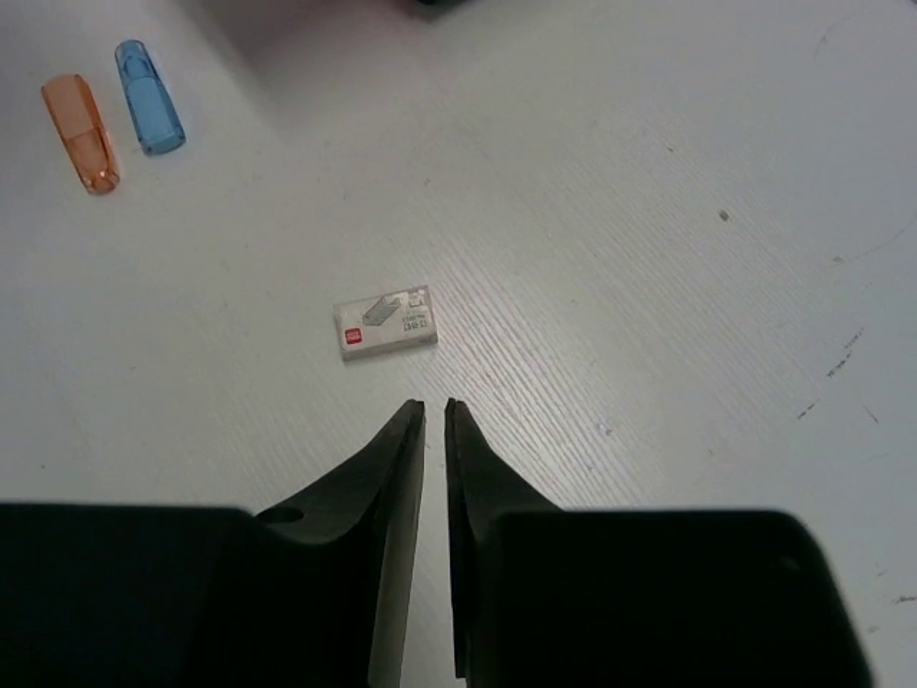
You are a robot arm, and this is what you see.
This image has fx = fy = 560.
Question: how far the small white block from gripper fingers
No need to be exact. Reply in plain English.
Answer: Right now, the small white block is 17 cm from the gripper tips.

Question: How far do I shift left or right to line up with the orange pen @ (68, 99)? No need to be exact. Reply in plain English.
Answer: Laterally, the orange pen @ (68, 99) lies away from the gripper tips by 24 cm to the left.

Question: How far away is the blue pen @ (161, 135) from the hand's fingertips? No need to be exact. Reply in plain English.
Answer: The straight-line distance between the gripper tips and the blue pen @ (161, 135) is 31 cm.

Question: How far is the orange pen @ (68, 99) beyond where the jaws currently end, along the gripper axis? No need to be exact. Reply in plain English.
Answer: Moving straight along its axis, the tool tip reaches the level of the orange pen @ (68, 99) after 26 cm.

